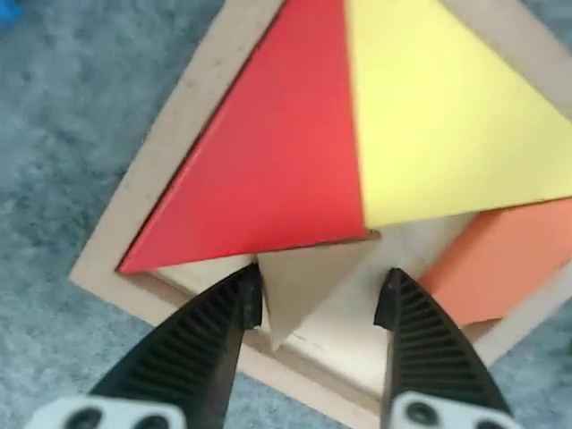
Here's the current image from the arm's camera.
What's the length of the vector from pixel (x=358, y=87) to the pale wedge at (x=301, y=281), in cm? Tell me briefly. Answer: Looks like 5.6 centimetres.
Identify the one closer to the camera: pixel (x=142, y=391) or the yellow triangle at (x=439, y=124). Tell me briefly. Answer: Pixel (x=142, y=391), by the look of it.
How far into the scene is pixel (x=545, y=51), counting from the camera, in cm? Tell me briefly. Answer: Looks like 9.5 centimetres.
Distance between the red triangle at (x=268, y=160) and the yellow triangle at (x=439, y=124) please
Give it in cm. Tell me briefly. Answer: Roughly 4.3 centimetres.
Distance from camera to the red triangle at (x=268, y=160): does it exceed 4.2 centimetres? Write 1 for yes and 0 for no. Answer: 1
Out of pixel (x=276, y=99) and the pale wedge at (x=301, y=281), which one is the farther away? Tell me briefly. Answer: That's the pale wedge at (x=301, y=281).
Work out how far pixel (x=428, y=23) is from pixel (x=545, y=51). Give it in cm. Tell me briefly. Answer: My estimate is 2.9 centimetres.
